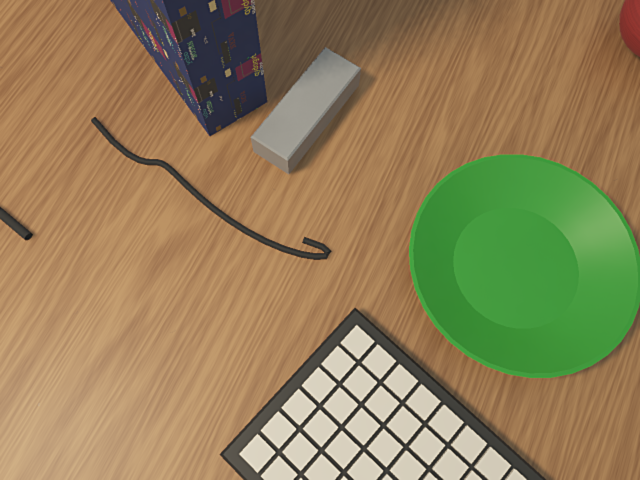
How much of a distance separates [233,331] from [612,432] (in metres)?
0.265

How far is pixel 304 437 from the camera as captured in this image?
36.0 centimetres

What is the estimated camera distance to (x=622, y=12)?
1.488 ft

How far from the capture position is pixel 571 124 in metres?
0.455

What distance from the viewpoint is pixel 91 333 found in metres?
0.396

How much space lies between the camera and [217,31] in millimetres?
350

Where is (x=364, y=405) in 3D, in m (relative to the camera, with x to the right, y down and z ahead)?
(0.029, 0.108, 0.370)

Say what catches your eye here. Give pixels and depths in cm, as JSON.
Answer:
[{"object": "plate", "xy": [525, 266], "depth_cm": 41.2}]

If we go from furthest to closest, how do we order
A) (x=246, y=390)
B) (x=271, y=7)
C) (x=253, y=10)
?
1. (x=271, y=7)
2. (x=246, y=390)
3. (x=253, y=10)

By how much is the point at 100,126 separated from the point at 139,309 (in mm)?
150

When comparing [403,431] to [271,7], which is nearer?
[403,431]

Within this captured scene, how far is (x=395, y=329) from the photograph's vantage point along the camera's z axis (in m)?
0.400

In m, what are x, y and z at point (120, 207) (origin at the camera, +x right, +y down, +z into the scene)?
(-0.150, -0.024, 0.426)

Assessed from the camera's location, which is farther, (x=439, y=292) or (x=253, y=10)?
(x=439, y=292)

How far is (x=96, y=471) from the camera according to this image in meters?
0.368

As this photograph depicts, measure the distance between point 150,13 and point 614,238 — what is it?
35.1 cm

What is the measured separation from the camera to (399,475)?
1.162 ft

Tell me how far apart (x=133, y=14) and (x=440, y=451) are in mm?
374
